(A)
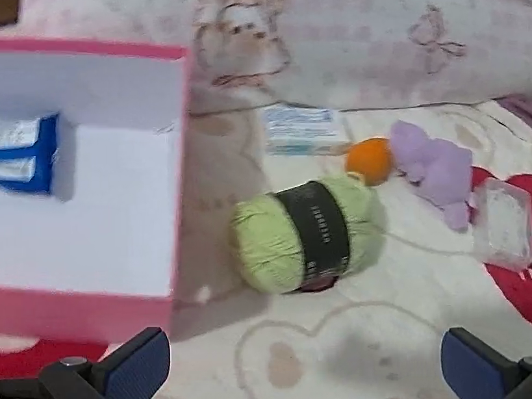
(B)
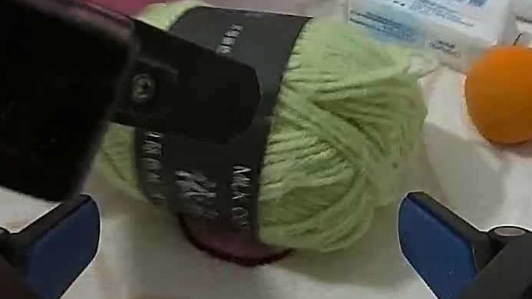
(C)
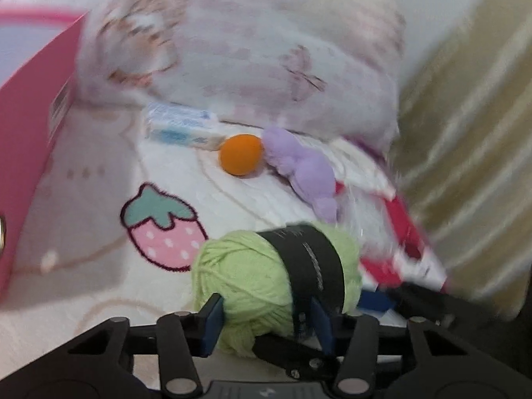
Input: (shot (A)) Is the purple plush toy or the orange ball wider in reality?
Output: purple plush toy
